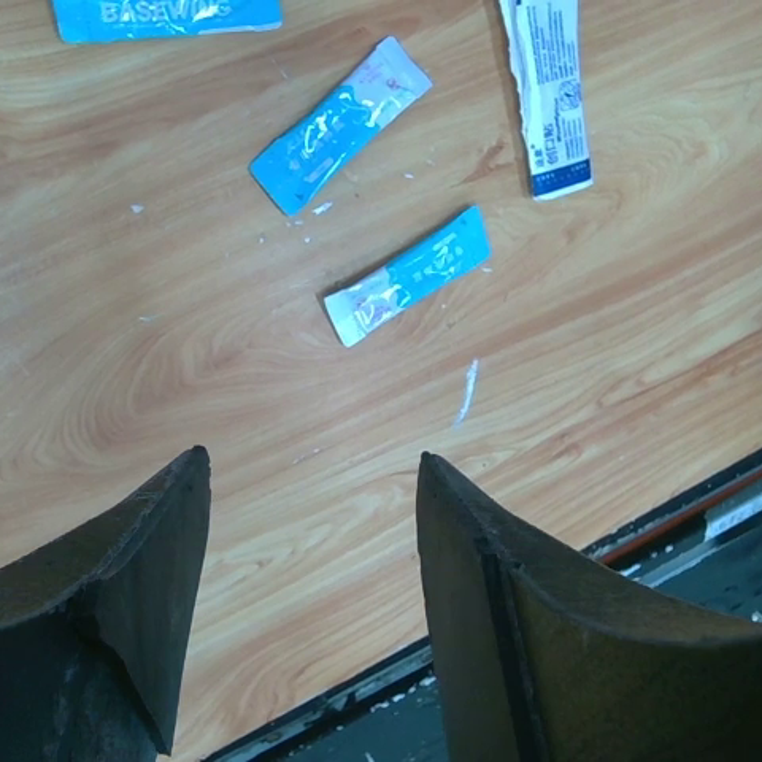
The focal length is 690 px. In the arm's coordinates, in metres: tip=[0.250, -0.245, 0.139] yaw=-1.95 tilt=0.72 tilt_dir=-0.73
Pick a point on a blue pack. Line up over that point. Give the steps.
Blue pack: at (311, 151)
Where the gripper would land: (215, 359)
Error right in the image ≈ 0.036 m
Error up in the image ≈ 0.079 m
Image right, in the arm's axes = (cos(yaw), sin(yaw)) = (cos(-1.95), sin(-1.95)) = (-0.370, -0.929)
Image up, in the arm's axes = (-sin(yaw), cos(yaw)) = (0.929, -0.370)
Move = error right × image right + error up × image up = 0.036 × (-0.370, -0.929) + 0.079 × (0.929, -0.370) = (0.060, -0.063) m
Goal = tip + move = (0.250, -0.245) + (0.060, -0.063) = (0.310, -0.308) m
Distance to move = √(0.060² + (-0.063)²) = 0.087 m
Lined up already (within 0.02 m)? 0.087 ≥ 0.02, so no
